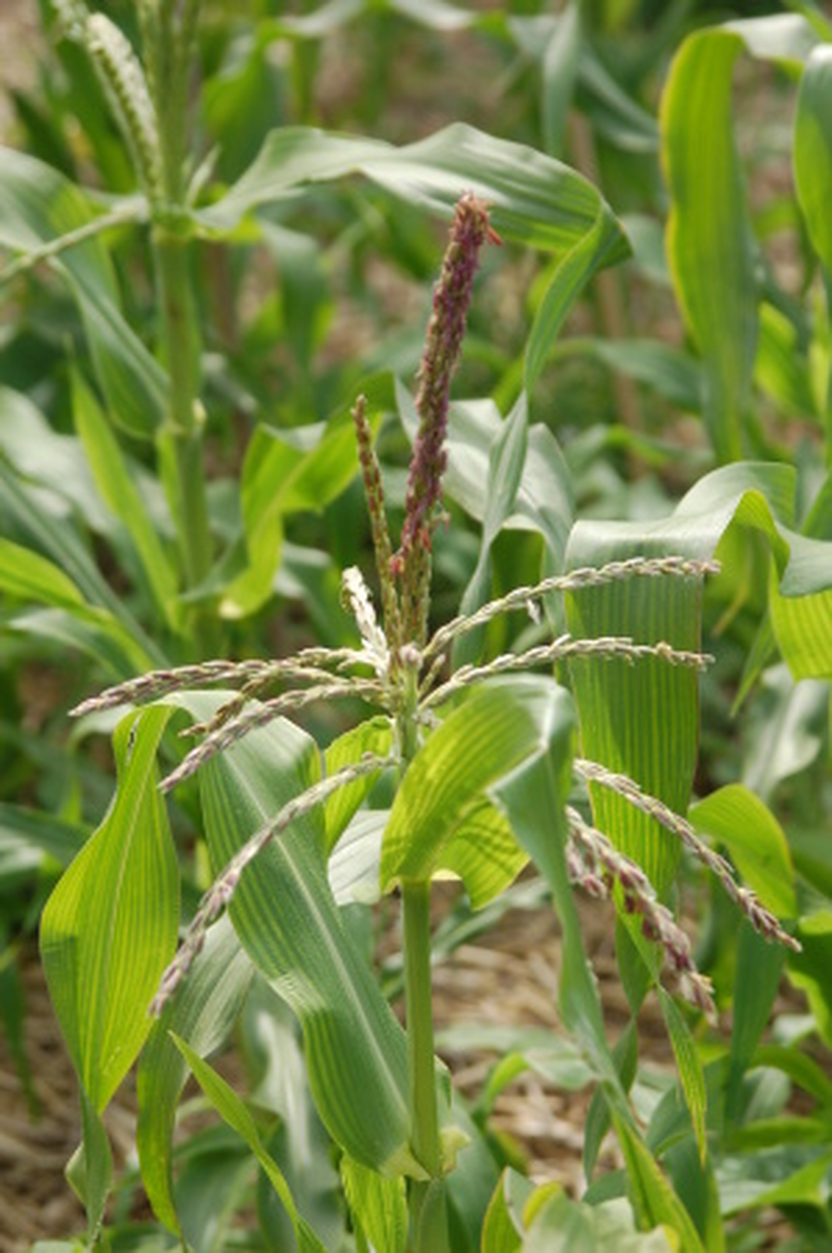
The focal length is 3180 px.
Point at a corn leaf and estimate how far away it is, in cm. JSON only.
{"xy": [115, 939], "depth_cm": 148.5}
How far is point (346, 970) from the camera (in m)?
1.46
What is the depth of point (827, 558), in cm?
149.4
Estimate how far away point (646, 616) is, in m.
1.47
